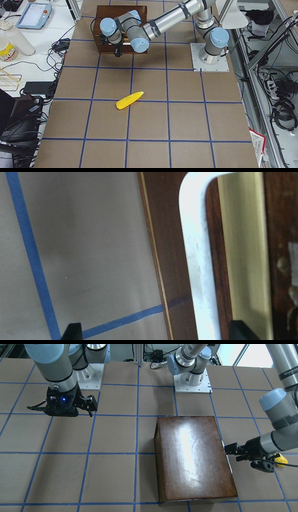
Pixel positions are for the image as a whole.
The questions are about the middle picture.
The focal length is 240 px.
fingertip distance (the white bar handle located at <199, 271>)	60 mm.
